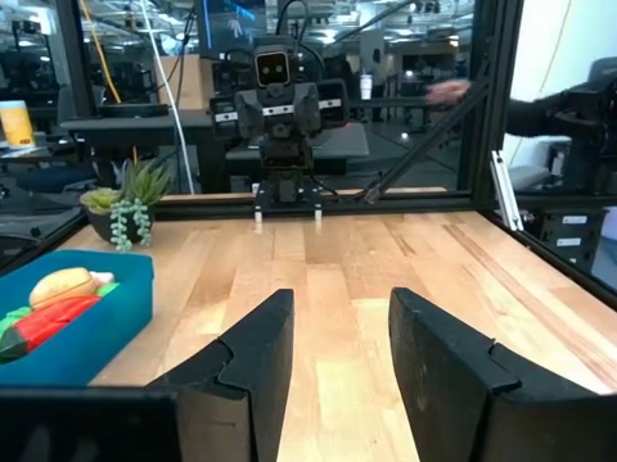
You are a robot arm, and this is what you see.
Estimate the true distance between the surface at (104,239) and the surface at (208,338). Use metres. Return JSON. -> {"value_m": 0.326}
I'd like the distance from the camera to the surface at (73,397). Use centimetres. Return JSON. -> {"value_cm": 3.5}
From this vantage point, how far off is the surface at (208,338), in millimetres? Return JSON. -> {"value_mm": 412}
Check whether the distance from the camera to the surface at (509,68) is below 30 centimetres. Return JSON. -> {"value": false}
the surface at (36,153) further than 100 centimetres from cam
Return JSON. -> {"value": true}
